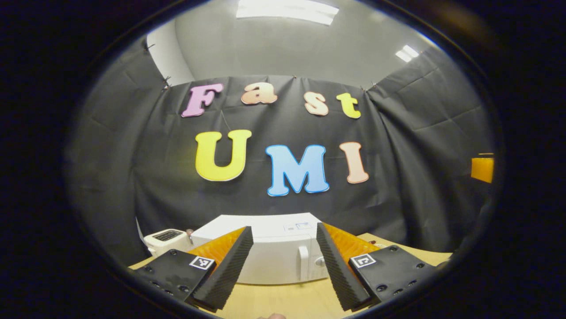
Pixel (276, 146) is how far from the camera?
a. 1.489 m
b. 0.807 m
b
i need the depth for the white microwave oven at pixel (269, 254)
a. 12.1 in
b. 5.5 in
a
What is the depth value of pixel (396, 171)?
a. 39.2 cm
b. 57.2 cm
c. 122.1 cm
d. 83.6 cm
d
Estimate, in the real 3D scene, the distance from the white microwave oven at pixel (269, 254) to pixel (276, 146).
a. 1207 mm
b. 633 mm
b
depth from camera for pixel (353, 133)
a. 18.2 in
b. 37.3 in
b
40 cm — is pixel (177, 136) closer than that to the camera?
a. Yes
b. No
b
